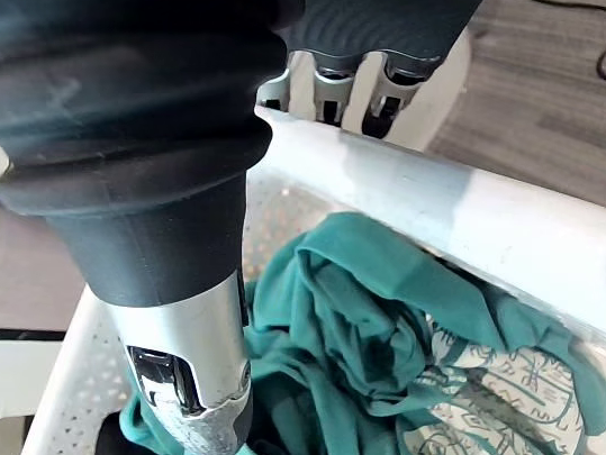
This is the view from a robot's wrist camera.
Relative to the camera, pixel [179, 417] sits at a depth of 6 cm.
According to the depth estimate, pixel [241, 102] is 5 cm from the camera.
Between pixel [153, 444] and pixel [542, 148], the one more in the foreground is pixel [153, 444].
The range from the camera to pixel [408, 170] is 12 cm.
